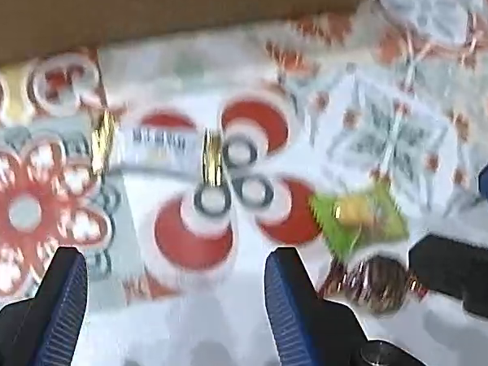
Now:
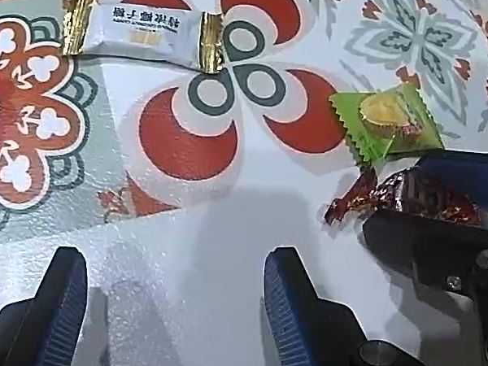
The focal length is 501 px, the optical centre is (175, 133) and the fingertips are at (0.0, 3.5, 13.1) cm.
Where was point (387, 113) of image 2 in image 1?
[355, 212]
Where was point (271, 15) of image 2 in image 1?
[263, 129]
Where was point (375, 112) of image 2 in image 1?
[344, 212]
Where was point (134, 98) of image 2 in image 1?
[150, 206]
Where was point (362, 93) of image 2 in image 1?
[337, 195]
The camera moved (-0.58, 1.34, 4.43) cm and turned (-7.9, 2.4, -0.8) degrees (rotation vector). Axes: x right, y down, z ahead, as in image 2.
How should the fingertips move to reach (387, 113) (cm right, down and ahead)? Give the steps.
Match in image 1: (355, 212)
Lens distortion: large, but it has little effect on this depth
Corrected for the turn = (355, 212) rotated by (7.9, -2.4, 0.8) degrees = (329, 144)
Disparity in x = 329 - 387 = -58 px
Pixels from centre = 329 - 175 = 154 px
Depth = (focal length * move right - pixels from centre * move ahead) / disparity = (501 * (-0.58) - 154 * 4.43) / (-58) = (-290.58 - 682.22) / (-58) = -972.8 / (-58) = 16.8 cm
Right of the camera ≈ 7.6 cm
Down from the camera ≈ -0.7 cm
Offset = (right, down, depth) - fingertips = (7.6, -0.7, 16.8) - (0.0, 3.5, 13.1) = (7.6, -4.2, 3.7) cm
Would closing now pinch that exact spot? no
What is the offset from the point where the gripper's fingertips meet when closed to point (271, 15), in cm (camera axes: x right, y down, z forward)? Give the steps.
Match in image 1: (263, 129)
Lens distortion: too large to triangulate
Estimated depth ≈ 19.9 cm
Right of the camera ≈ 3.9 cm
Down from the camera ≈ -4.9 cm
Offset = (right, down, depth) - fingertips = (3.9, -4.9, 19.9) - (0.0, 3.5, 13.1) = (3.9, -8.4, 6.8) cm
Would closing now pinch that exact spot? no
